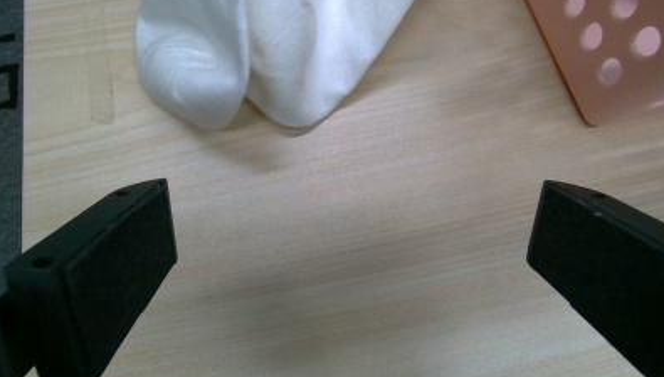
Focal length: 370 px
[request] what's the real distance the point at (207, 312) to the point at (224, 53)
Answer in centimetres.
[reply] 9.0
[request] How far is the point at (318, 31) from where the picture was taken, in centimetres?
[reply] 13.6
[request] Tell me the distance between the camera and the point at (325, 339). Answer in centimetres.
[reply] 12.6
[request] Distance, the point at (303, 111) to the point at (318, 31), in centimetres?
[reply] 3.0
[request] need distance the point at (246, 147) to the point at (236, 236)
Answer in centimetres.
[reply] 3.6
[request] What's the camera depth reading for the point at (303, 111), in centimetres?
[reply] 14.4
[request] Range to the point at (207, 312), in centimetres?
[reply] 12.7
